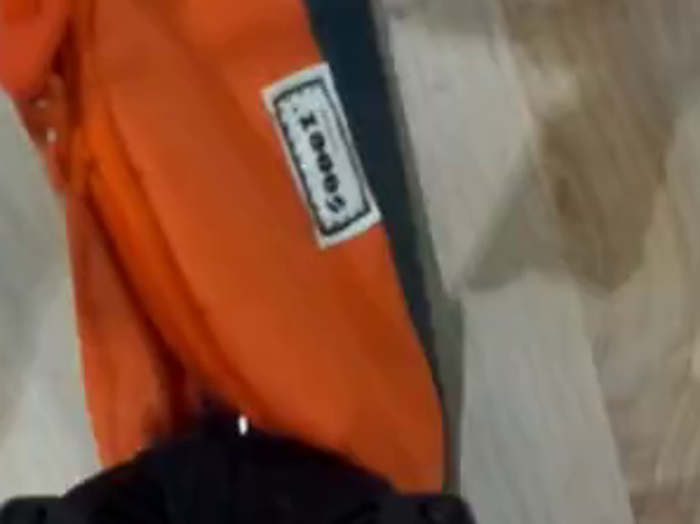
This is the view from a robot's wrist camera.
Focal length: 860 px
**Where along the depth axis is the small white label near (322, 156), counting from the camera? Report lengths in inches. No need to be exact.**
8 inches

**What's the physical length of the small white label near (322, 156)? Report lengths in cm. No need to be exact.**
4 centimetres

